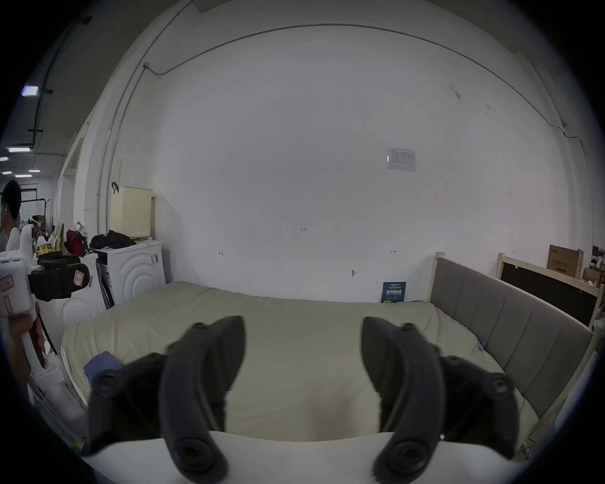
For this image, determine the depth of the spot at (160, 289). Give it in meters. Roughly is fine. ~1.06 meters
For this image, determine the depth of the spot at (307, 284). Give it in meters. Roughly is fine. ~1.22 meters
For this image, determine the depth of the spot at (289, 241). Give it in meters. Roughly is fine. ~1.21 meters
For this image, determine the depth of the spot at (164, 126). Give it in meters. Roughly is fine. ~1.27 meters
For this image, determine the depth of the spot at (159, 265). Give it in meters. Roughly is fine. ~1.23 meters
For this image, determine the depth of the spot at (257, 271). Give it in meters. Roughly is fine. ~1.27 meters
